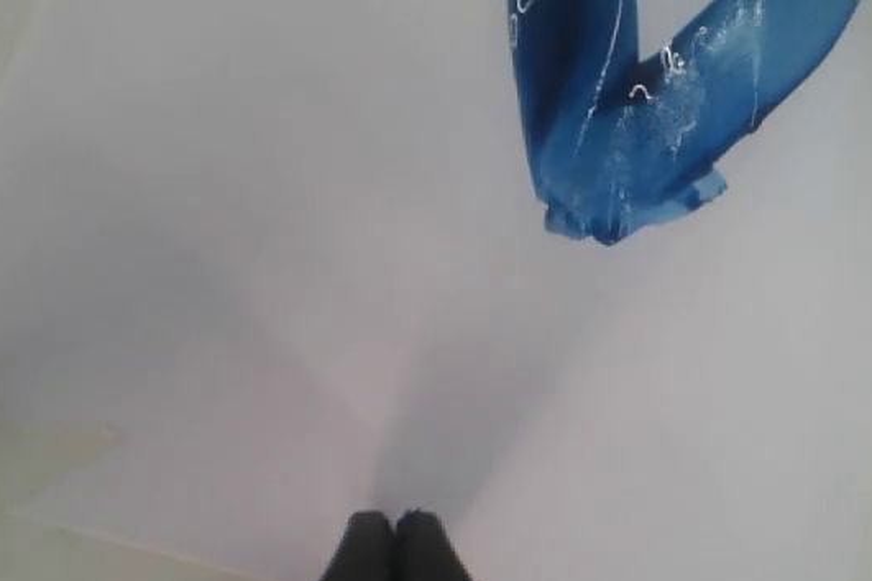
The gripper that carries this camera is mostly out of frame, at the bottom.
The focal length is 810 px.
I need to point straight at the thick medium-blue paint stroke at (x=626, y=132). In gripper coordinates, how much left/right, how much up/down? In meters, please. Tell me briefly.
Go 0.045 m to the right and 0.058 m up.
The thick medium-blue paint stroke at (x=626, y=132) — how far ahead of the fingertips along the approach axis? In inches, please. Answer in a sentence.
Only counting the approach direction, the thick medium-blue paint stroke at (x=626, y=132) is forward of the fingertip plane by 2.4 in.
